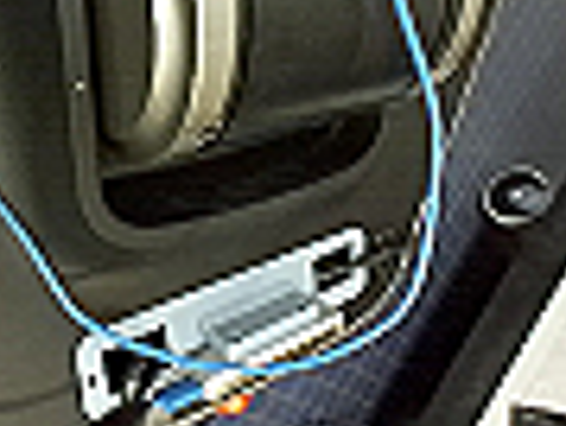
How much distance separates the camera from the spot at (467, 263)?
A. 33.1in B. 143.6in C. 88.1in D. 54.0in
D. 54.0in
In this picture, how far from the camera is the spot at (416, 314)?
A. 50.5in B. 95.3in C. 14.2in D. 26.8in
A. 50.5in
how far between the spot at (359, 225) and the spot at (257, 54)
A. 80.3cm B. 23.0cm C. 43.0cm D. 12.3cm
B. 23.0cm
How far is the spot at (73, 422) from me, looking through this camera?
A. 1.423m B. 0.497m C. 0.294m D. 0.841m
C. 0.294m
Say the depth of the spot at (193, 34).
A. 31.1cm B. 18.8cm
B. 18.8cm
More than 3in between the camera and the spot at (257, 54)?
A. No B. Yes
B. Yes
